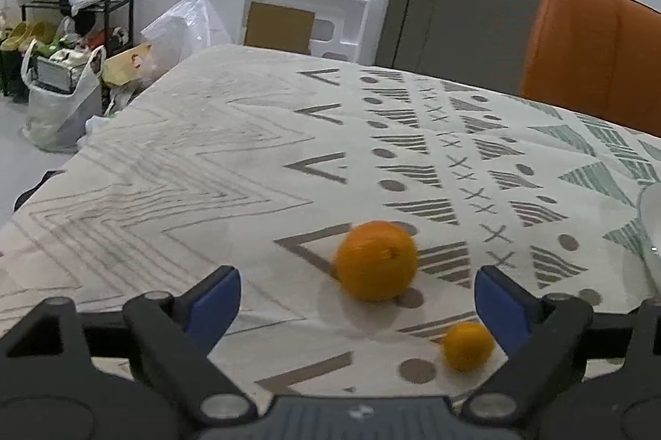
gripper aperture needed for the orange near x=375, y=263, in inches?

I'd put it at 1.6 in.

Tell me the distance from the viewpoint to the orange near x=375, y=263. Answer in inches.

Around 8.7 in.

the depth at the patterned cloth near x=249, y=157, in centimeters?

32.1 cm.

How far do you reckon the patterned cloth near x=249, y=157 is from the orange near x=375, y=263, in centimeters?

~14.3 cm

